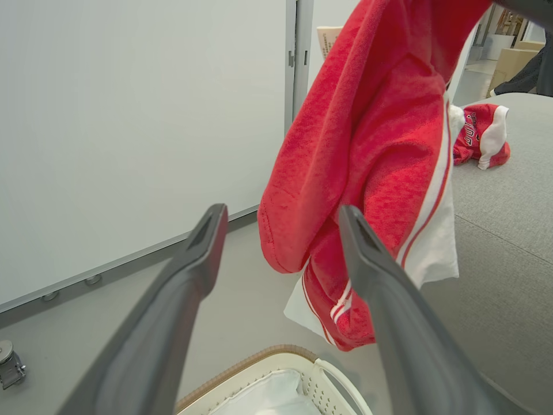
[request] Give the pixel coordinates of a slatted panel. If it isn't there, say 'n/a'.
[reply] n/a
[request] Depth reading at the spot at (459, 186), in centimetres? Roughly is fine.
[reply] Maybe 45 cm.
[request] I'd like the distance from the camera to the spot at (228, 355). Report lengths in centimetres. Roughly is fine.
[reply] Close to 57 cm.
